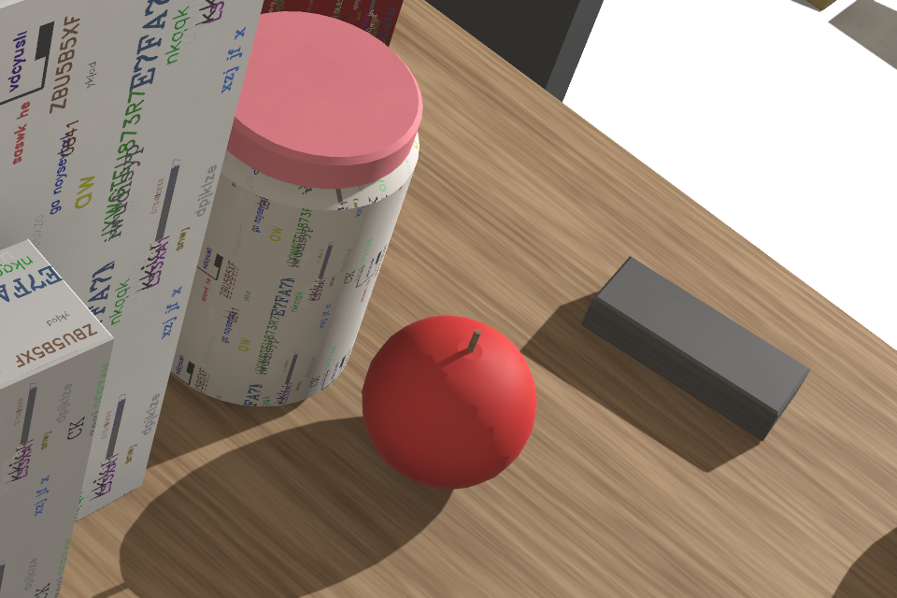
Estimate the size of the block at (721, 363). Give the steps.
Physical size ≈ 8.8 cm
Edge pixels: (603, 287), (787, 405)
Size in pixels = √((787 − 603)² + (405 − 287)²) = 219 px
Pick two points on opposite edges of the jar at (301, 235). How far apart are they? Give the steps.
Physical size ≈ 14.6 cm
Edge pixels: (258, 406), (354, 26)
Size in pixels = √((354 − 258)² + (406 − 26)²) = 392 px
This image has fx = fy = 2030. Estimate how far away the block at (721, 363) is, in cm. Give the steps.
Depth = focal length × physical size / size in pixels = 2030 × 8.8 / 219 = 81.6 cm
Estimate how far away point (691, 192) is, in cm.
211.4
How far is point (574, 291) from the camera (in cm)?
85.1
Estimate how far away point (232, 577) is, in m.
0.71
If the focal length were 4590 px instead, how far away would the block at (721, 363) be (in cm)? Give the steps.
Depth = focal length × physical size / size in pixels = 4590 × 8.8 / 219 = 184.4 cm
